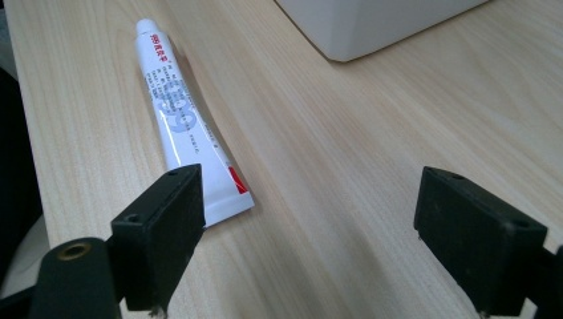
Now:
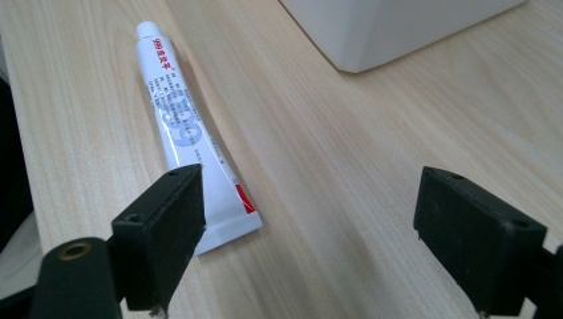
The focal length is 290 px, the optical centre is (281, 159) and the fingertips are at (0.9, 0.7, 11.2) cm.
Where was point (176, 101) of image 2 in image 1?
[172, 90]
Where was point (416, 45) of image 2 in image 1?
[403, 34]
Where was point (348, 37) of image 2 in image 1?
[335, 26]
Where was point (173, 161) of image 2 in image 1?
[169, 147]
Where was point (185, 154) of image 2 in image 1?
[180, 139]
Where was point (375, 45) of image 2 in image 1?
[362, 34]
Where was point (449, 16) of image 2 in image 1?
[434, 4]
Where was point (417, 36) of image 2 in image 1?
[403, 24]
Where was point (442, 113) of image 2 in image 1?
[431, 98]
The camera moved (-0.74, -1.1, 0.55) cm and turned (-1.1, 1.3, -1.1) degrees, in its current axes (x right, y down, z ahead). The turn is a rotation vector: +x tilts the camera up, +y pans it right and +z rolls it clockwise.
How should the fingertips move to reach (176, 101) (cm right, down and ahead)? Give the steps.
In image 1: (172, 90)
Lens distortion: small
Without the rotation = (172, 90) rotated by (1.1, -1.3, 1.1) degrees = (165, 81)
Disparity in y = 81 - 101 = -20 px
Pixels from centre = 81 - 159 = -78 px
Depth = (focal length · move down - pixels from centre · move ahead) / disparity = (290 · (-1.1) - (-78) · 0.55) / (-20) = (-319 - (-42.9)) / (-20) = -276.1 / (-20) = 13.8 cm
Right of the camera = (x - centre x) · depth / focal length = (176 - 281) · 13.8 / 290 = -5.0 cm
Down from the camera = (y - centre y) · depth / focal length = (101 - 159) · 13.8 / 290 = -2.8 cm
From the fingertips = (right, down, depth) - fingertips = (-5.0, -2.8, 13.8) - (0.9, 0.7, 11.2) = (-5.9, -3.5, 2.6) cm
Would closing now pinch that exact spot? no
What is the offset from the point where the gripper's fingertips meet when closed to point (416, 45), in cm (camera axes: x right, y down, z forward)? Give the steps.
In image 1: (403, 34)
Lens distortion: small
Without the rotation = (403, 34) rotated by (1.1, -1.3, 1.1) degrees = (399, 31)
Disparity in x = 399 - 416 = -17 px
Pixels from centre = 399 - 281 = 118 px
Depth = (focal length · move right - pixels from centre · move ahead) / disparity = (290 · (-0.74) - 118 · 0.55) / (-17) = (-214.6 - 64.9) / (-17) = -279.5 / (-17) = 16.4 cm
Right of the camera = (x - centre x) · depth / focal length = (416 - 281) · 16.4 / 290 = 7.6 cm
Down from the camera = (y - centre y) · depth / focal length = (45 - 159) · 16.4 / 290 = -6.4 cm
From the fingertips = (right, down, depth) - fingertips = (7.6, -6.4, 16.4) - (0.9, 0.7, 11.2) = (6.7, -7.1, 5.2) cm
Would closing now pinch that exact spot? no
